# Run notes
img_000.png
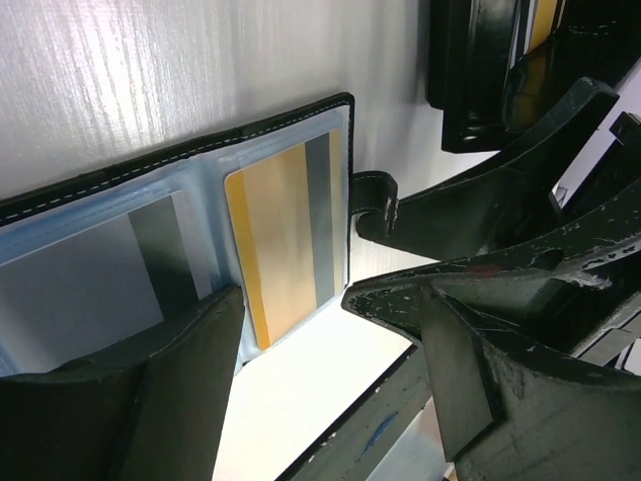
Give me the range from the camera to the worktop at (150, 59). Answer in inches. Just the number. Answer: 4.0
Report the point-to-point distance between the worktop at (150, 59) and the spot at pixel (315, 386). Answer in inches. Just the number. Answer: 7.8
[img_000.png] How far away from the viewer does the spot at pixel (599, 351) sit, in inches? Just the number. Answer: 5.6
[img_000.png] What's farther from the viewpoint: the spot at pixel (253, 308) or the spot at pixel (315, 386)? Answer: spot at pixel (315, 386)
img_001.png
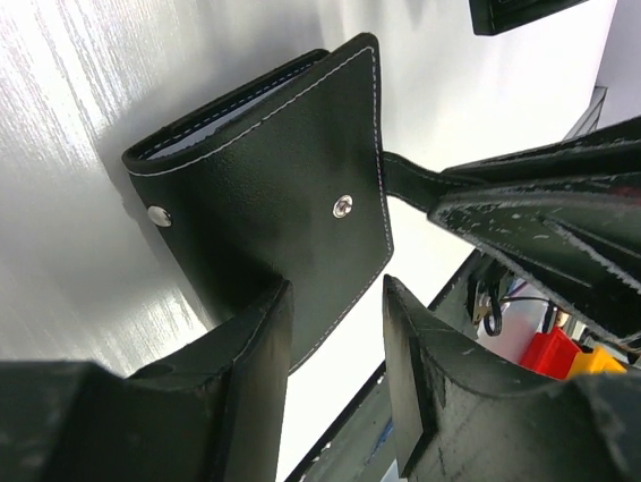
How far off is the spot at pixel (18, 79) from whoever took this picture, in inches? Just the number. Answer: 3.4
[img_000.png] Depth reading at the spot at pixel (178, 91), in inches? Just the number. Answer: 4.4
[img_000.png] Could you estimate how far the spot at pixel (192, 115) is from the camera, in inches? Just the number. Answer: 4.6
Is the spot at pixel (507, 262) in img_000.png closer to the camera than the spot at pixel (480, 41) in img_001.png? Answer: Yep.
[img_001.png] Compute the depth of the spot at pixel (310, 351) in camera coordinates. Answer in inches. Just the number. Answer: 7.0
